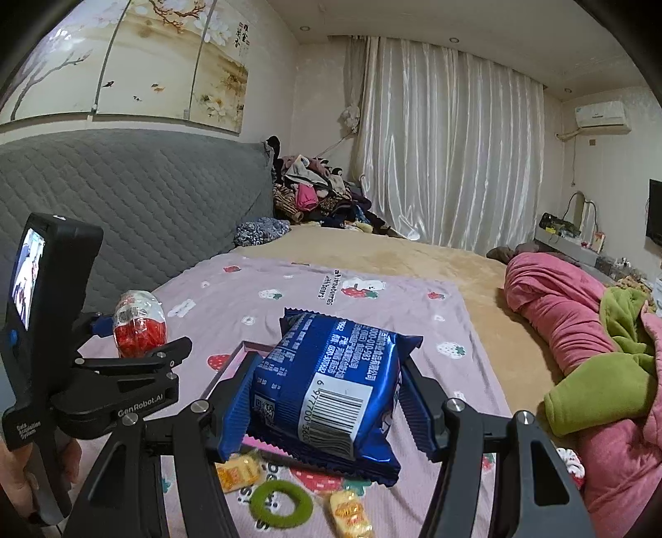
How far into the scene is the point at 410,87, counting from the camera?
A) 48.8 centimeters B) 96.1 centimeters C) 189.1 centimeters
C
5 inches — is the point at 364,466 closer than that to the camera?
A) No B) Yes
B
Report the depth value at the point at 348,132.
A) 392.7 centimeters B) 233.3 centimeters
B
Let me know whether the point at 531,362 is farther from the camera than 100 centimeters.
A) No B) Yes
A
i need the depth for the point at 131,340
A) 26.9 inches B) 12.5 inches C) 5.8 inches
C
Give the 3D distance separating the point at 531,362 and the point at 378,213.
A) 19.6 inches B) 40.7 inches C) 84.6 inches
C
